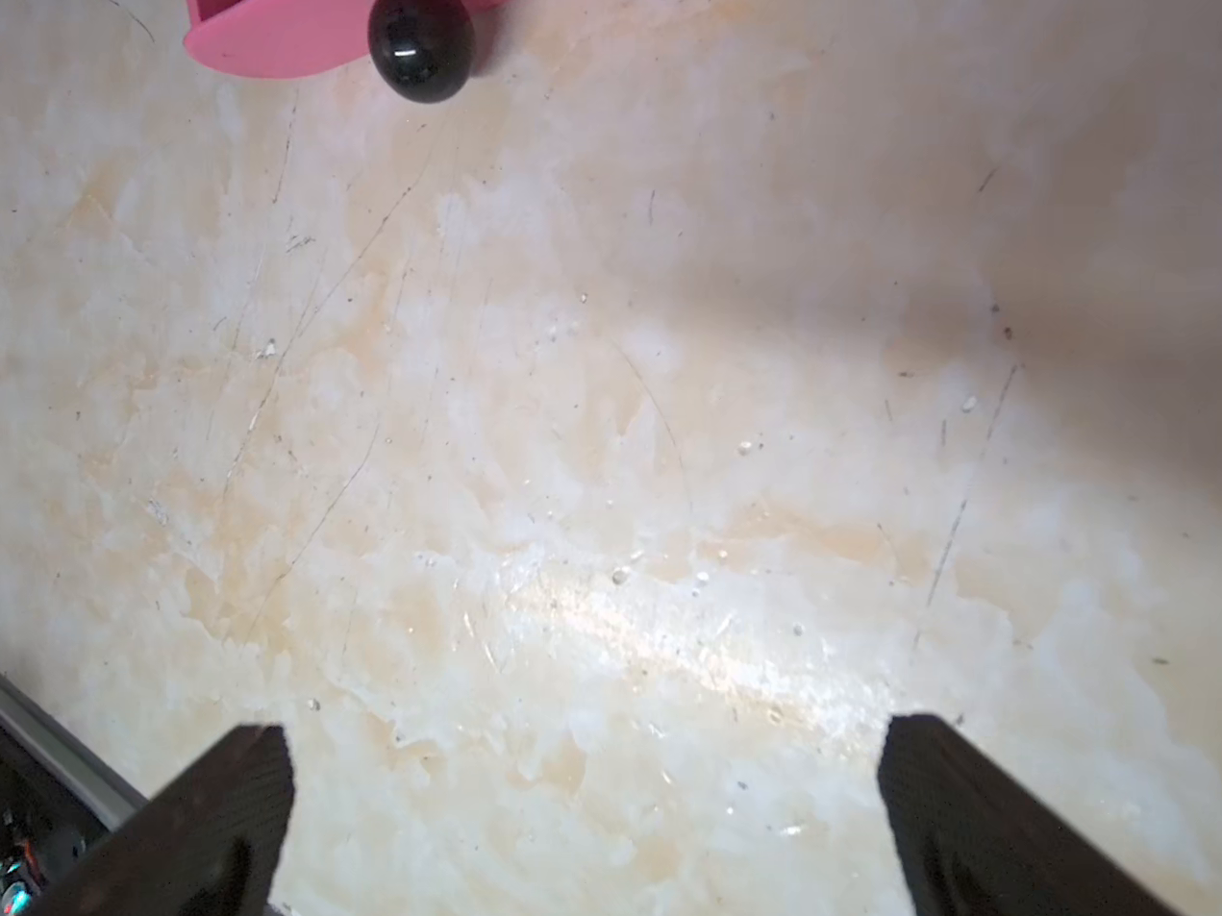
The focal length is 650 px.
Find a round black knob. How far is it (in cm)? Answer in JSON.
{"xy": [420, 31], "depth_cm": 17.9}
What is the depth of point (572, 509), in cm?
20.7
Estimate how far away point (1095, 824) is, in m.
0.146
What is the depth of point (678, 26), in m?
0.178
